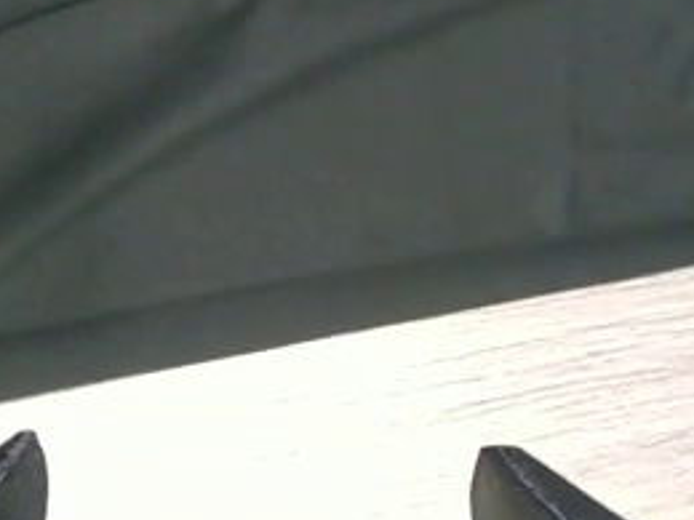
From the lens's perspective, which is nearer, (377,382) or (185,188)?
(185,188)

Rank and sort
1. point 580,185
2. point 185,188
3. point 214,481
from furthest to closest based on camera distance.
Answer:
1. point 580,185
2. point 214,481
3. point 185,188

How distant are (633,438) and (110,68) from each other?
0.237 meters

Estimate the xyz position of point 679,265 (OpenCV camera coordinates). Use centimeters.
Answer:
(12.0, 0.2, 38.6)

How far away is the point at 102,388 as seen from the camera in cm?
30.2

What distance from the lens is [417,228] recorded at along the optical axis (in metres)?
0.336

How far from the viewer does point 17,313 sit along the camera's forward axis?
285mm

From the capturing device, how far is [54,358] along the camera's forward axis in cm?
29.3

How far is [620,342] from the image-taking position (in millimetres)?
384

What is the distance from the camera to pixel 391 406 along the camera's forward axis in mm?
347

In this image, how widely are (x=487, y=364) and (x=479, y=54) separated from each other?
103mm

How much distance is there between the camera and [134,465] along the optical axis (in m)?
0.311

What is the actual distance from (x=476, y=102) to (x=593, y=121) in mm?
47

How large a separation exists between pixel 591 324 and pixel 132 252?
16.9 cm

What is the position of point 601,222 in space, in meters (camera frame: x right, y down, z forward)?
(0.087, -0.012, 0.367)

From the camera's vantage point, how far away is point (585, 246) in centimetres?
36.6

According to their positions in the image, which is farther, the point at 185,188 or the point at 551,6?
the point at 551,6

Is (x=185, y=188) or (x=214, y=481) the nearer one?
(x=185, y=188)

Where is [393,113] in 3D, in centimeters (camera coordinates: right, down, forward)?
(1.4, -4.4, 32.4)

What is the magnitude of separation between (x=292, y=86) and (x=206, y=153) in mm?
32

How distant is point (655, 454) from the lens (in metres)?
0.403

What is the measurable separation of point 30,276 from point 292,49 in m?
0.098

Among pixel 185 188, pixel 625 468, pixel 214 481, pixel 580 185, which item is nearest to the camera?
pixel 185 188
